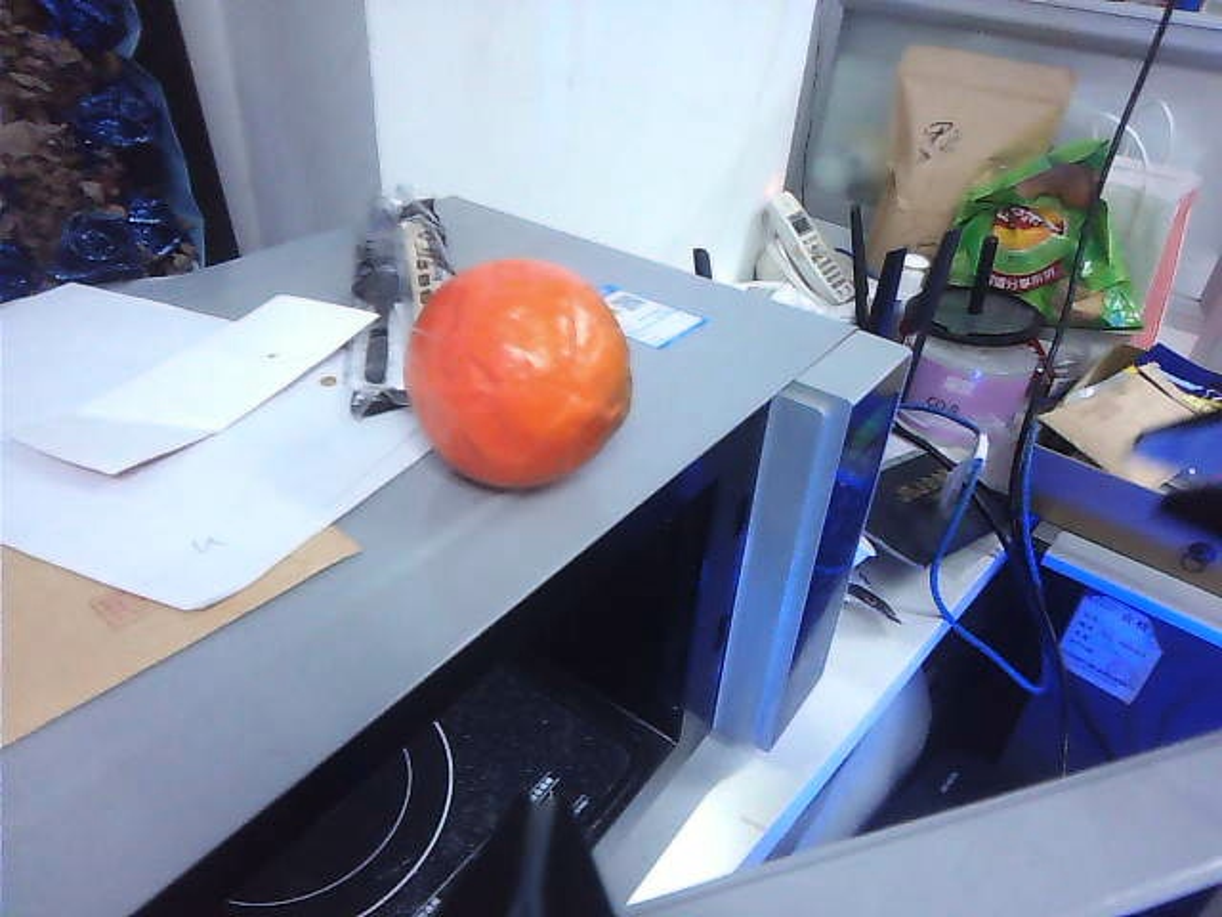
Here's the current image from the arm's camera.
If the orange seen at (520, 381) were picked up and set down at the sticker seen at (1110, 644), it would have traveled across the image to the right.
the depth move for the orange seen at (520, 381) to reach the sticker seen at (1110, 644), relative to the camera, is farther
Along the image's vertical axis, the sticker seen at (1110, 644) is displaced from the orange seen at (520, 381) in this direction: down.
